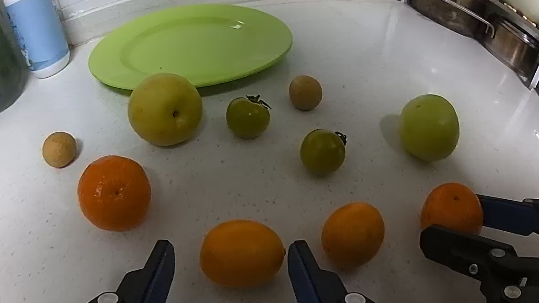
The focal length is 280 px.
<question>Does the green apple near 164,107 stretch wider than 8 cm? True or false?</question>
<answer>false</answer>
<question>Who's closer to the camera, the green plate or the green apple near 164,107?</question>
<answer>the green apple</answer>
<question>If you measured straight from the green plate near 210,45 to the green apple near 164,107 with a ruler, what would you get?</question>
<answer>around 16.2 cm</answer>
